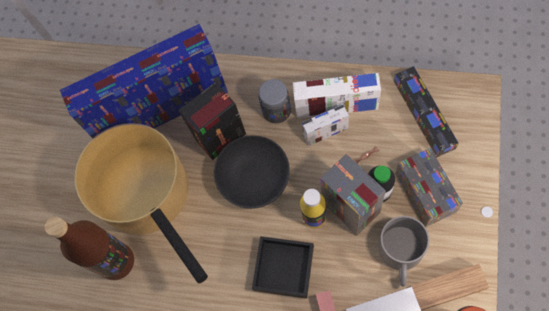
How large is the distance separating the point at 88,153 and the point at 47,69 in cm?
30.5

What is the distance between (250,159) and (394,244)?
33.7cm

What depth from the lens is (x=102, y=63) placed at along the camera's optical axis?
4.751 ft

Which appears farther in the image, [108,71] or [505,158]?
[505,158]

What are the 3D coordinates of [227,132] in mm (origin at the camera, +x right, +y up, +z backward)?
(-94, 46, -1288)

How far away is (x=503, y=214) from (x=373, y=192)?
92.9 centimetres

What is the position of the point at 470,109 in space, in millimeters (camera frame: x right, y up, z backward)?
(407, 96, -1331)

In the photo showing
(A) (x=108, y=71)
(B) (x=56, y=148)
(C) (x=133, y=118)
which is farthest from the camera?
(B) (x=56, y=148)

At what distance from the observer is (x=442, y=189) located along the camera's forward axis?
1.207 meters

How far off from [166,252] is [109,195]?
17.3cm

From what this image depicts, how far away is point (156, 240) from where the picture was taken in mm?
1297

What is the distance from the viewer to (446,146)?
1272 mm

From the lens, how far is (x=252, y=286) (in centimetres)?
121.7

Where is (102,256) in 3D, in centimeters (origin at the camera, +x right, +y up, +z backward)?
(-30.2, -17.8, -113.1)

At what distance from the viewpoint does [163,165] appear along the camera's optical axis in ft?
4.418

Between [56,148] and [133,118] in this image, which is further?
[56,148]

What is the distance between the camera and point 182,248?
3.773 ft

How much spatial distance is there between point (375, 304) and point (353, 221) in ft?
0.505

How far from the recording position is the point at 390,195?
4.147ft

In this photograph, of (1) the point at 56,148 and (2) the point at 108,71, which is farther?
(1) the point at 56,148

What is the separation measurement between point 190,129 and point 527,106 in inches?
47.37

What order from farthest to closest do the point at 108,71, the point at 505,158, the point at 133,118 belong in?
the point at 505,158
the point at 133,118
the point at 108,71

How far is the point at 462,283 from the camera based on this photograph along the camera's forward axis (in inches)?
46.76
